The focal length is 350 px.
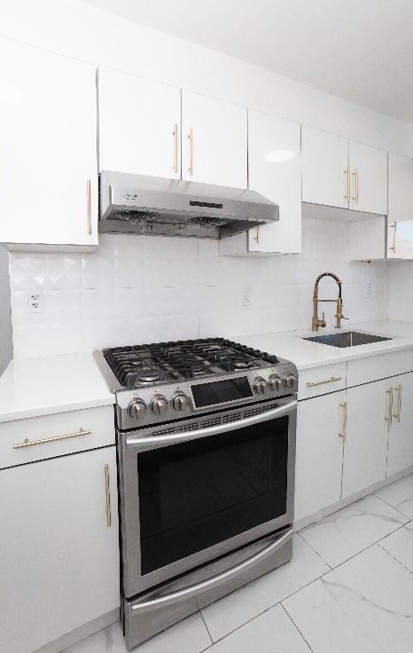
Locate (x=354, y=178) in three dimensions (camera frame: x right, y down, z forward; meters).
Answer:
(0.95, -0.94, 2.24)

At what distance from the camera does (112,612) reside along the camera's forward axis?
4.37 ft

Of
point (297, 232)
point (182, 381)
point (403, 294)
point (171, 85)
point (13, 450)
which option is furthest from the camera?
point (403, 294)

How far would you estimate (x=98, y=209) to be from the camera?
1.48 metres

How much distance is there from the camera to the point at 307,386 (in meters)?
1.69

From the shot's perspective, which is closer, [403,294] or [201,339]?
[201,339]

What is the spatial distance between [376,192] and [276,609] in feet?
7.90

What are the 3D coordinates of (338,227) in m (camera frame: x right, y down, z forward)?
(1.01, -0.76, 2.68)

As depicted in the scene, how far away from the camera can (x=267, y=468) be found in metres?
1.53

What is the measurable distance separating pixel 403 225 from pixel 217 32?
5.69ft

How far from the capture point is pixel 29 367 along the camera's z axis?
152 centimetres

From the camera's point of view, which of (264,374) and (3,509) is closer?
(3,509)

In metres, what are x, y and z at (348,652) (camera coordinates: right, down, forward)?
(0.50, 1.15, 1.24)

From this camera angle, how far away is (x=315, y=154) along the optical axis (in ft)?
6.72

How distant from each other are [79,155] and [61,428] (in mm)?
1052

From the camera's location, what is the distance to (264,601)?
144cm

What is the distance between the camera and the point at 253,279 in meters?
2.30

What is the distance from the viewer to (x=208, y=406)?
131cm

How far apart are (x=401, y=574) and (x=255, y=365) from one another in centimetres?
116

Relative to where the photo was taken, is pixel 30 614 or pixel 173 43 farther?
pixel 173 43

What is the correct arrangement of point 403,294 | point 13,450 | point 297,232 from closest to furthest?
point 13,450 → point 297,232 → point 403,294

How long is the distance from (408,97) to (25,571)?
311 centimetres

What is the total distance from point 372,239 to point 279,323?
96cm
